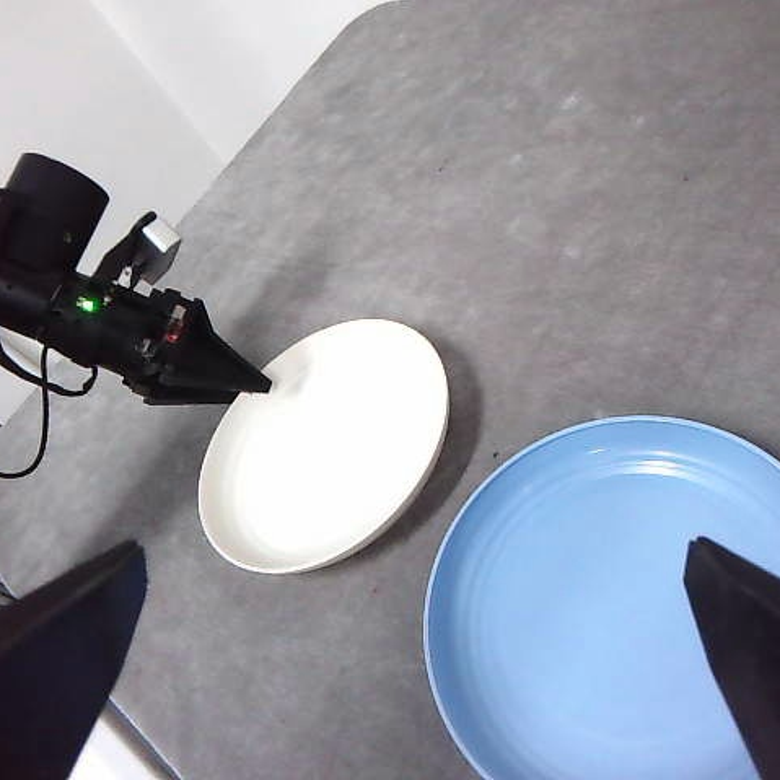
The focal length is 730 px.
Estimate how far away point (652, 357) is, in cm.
43.9
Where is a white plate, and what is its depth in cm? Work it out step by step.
Location: (316, 463)
Endpoints: (225, 558), (425, 339)
Size in pixels = √((425 − 225)² + (558 − 339)²) = 297 px
Actual size ≈ 19.4 cm
Distance from the camera = focal length × actual size / size in pixels = 730 × 19.4 / 297 = 47.7 cm
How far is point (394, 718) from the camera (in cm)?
38.6
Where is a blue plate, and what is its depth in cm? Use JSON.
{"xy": [570, 673], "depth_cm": 35.3}
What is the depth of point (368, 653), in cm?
41.4
